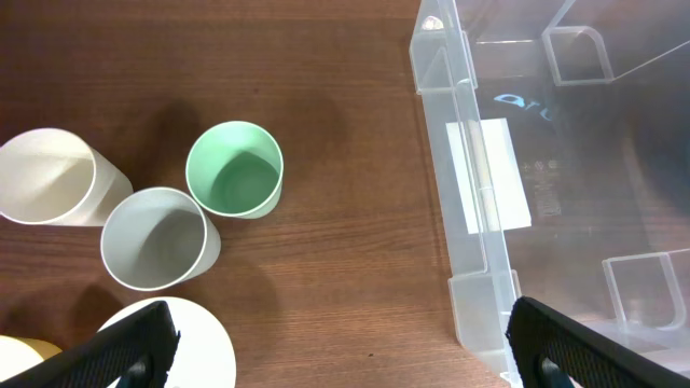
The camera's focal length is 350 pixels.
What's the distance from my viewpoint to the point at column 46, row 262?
Around 0.328 m
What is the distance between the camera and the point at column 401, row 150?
Around 0.383 m
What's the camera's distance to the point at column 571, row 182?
Around 0.389 m
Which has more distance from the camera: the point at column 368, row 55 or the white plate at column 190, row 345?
The point at column 368, row 55
